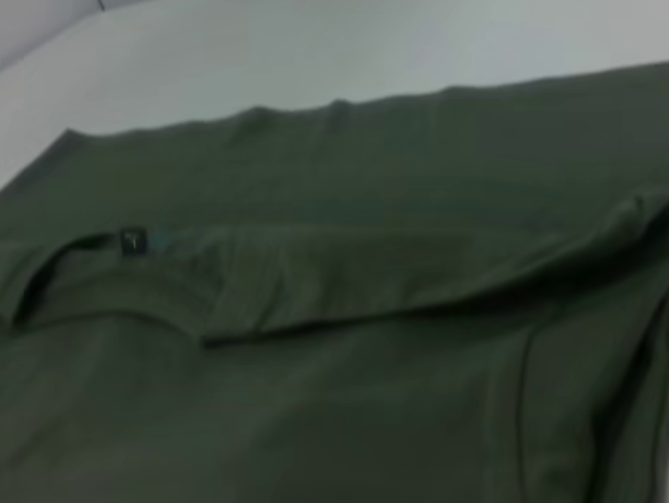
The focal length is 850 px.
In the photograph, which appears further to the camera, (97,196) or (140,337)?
(97,196)

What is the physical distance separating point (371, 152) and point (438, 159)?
53 millimetres

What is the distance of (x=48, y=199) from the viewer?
62.7 cm

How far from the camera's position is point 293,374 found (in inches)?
13.67

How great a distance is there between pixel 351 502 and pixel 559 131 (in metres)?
0.260

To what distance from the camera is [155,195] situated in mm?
568

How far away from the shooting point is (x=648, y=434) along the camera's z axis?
26.8 centimetres

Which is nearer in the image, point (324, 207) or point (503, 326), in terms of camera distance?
point (503, 326)

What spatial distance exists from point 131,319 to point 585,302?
8.78 inches

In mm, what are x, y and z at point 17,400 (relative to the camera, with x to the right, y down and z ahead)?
(-149, 70, 400)

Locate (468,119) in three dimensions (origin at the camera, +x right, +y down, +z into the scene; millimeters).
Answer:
(80, -79, 512)

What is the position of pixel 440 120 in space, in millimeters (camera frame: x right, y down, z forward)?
(65, -81, 525)

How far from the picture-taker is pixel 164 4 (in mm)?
1120

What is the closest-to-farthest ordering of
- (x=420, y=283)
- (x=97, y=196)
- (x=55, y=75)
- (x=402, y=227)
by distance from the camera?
1. (x=420, y=283)
2. (x=402, y=227)
3. (x=97, y=196)
4. (x=55, y=75)

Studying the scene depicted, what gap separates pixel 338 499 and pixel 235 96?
18.65 inches

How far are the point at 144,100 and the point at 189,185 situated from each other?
0.807ft

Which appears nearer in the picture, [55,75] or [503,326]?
[503,326]

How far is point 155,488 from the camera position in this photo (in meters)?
0.315

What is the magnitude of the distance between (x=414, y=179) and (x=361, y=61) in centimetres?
23.5

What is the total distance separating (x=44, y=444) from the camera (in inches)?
14.25

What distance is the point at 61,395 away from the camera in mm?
391

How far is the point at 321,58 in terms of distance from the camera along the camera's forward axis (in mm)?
713

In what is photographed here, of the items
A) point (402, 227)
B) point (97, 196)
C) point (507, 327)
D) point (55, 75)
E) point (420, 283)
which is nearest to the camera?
point (507, 327)
